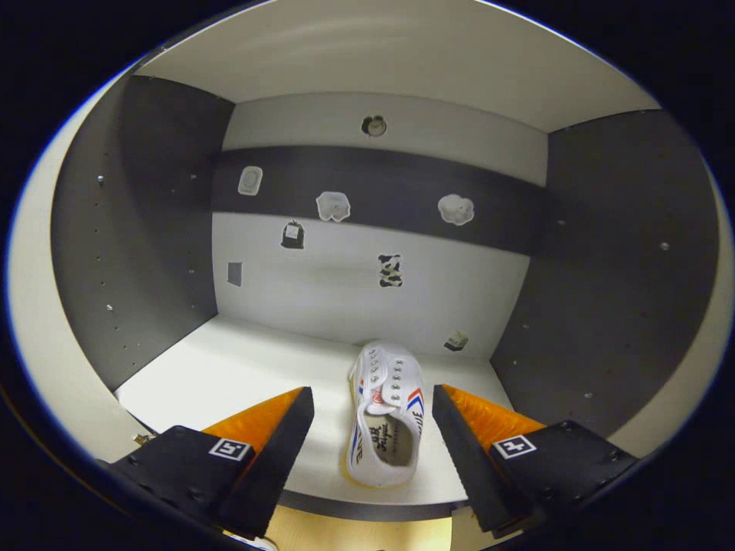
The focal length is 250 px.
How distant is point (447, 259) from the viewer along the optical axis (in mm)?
307

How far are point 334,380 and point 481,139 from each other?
1.339ft

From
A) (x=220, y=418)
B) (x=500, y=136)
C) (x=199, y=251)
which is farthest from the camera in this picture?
(x=199, y=251)

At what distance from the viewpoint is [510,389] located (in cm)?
26.0

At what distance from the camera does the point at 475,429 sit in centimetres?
7.9

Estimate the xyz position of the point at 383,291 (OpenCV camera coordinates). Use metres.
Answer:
(0.022, 0.024, 0.331)

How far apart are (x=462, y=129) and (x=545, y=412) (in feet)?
1.307

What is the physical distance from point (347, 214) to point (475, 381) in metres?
0.323

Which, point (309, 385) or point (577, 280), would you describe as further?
point (309, 385)

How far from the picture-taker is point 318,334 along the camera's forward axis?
0.367 meters

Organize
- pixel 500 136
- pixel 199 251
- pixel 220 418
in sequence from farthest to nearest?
1. pixel 199 251
2. pixel 500 136
3. pixel 220 418

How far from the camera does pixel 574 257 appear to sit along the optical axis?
7.59 inches

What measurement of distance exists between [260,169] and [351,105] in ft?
0.534

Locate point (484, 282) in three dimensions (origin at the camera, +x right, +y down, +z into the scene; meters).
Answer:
(0.161, 0.011, 0.310)

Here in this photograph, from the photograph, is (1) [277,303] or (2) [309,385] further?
(1) [277,303]

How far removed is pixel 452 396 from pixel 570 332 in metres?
0.173

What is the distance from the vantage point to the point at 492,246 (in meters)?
0.293

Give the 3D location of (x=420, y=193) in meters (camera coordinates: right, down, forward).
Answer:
(0.066, -0.116, 0.285)

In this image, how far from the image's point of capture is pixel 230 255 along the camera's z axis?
0.340 meters

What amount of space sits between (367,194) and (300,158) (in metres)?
0.110

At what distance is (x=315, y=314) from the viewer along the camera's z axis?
355 mm

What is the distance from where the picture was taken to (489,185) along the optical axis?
26.8 cm
